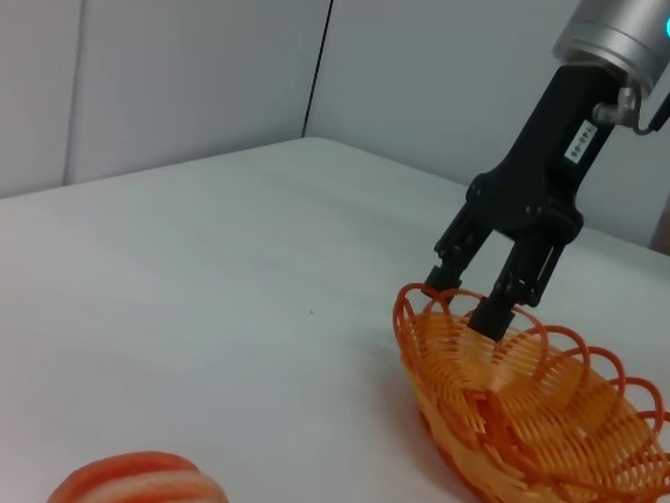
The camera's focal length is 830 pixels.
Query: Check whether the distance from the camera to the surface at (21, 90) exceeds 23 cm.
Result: Yes.
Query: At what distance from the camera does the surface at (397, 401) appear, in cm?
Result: 41.6 cm.
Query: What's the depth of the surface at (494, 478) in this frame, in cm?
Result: 33.5 cm.
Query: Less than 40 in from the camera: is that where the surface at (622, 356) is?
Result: Yes.
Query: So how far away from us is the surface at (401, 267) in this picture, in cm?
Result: 59.5 cm.
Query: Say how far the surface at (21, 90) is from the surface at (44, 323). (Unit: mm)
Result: 178 mm.
